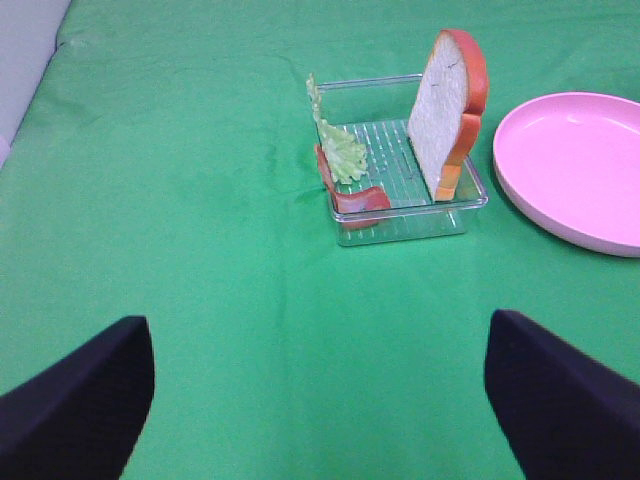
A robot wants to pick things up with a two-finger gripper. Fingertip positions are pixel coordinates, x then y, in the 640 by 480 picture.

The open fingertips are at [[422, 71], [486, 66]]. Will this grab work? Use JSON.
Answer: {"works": true}

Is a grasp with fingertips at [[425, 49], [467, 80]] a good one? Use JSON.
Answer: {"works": false, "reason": "finger_hits_object"}

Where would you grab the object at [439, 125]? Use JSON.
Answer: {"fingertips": [[310, 190], [364, 186]]}

